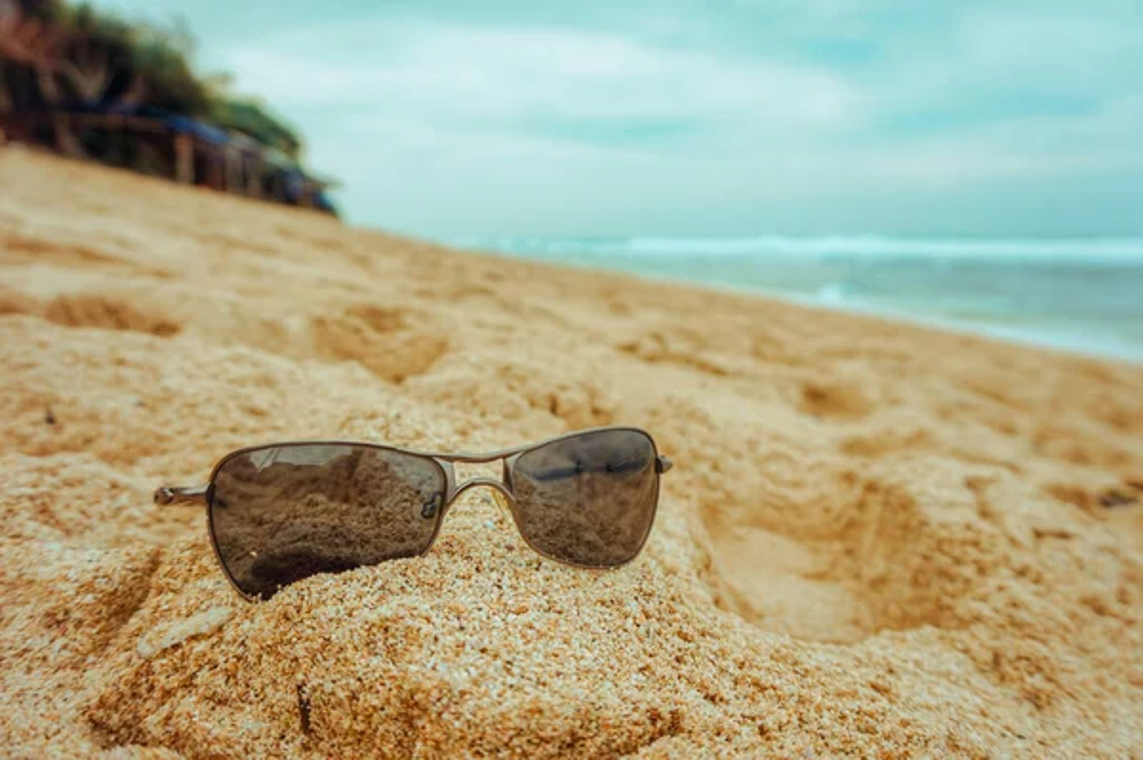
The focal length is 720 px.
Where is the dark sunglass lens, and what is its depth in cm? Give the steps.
Position in the image: (320, 511)
Opposite edges: (212, 528), (444, 490)
Apparent size = sqrt((444 - 212)^2 + (528 - 490)^2) = 235 px
Real size ≈ 6.1 cm
Depth = focal length * real size / apparent size = 720 * 6.1 / 235 = 18.7 cm
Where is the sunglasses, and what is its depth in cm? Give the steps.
Position in the image: (414, 500)
Opposite edges: (159, 503), (658, 488)
Apparent size = sqrt((658 - 159)^2 + (503 - 488)^2) = 499 px
Real size ≈ 13.4 cm
Depth = focal length * real size / apparent size = 720 * 13.4 / 499 = 19.3 cm
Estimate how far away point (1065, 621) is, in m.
0.226
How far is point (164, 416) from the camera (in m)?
0.253
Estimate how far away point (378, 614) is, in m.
0.167
